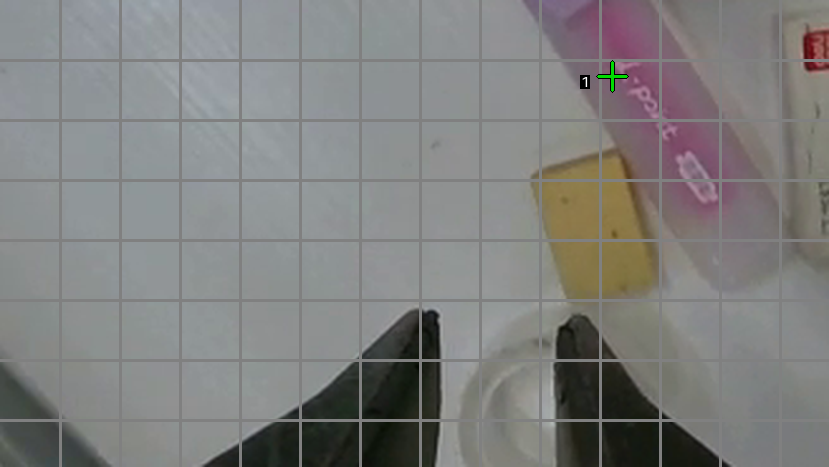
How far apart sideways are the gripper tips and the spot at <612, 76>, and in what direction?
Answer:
right 1 inch
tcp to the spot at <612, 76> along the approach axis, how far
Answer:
about 3 inches
